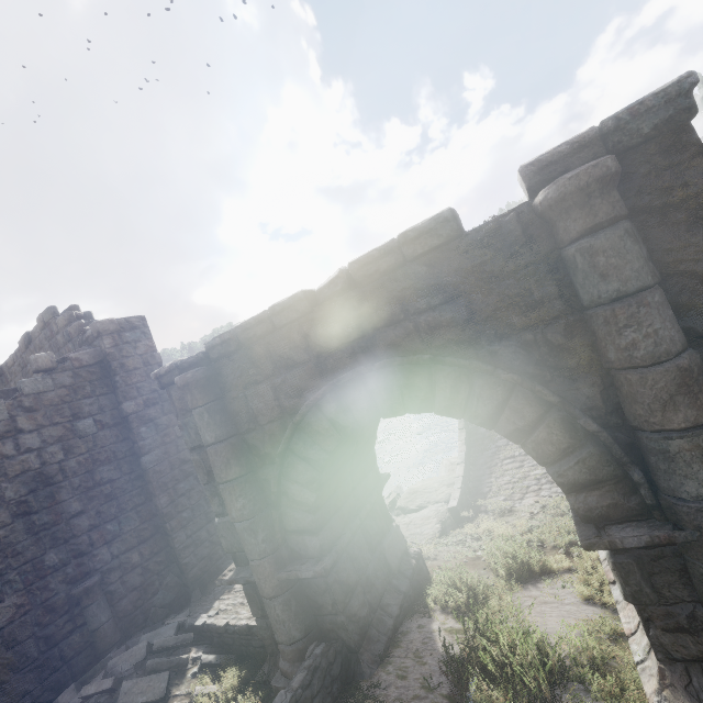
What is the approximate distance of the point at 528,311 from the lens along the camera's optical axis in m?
3.72

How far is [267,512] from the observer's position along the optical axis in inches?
221

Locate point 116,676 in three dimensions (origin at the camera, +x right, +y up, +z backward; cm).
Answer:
(-430, -595, -645)

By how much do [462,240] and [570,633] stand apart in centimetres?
529

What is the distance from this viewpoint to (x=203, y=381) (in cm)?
554

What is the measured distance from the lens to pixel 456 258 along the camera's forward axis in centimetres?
394

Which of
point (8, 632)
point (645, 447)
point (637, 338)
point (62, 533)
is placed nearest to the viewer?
point (637, 338)

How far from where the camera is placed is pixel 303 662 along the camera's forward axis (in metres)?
4.88

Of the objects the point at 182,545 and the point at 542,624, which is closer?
the point at 542,624

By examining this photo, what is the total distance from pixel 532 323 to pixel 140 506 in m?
9.66

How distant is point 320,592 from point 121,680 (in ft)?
13.8

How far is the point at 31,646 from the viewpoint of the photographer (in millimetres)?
6531

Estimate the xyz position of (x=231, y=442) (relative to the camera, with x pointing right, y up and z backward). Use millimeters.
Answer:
(-1902, -1433, -5559)

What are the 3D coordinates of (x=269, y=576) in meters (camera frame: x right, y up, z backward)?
(-1.26, -3.46, -5.41)

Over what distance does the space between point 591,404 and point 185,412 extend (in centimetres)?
595

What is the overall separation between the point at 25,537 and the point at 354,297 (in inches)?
325

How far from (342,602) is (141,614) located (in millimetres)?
5762

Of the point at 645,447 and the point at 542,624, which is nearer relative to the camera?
the point at 645,447

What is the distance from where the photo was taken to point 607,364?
3412mm

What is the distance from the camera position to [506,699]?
4.22 metres

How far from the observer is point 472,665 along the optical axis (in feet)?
15.2

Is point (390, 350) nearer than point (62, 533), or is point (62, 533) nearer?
point (390, 350)

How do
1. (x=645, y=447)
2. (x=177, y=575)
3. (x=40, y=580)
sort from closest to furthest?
(x=645, y=447) → (x=40, y=580) → (x=177, y=575)
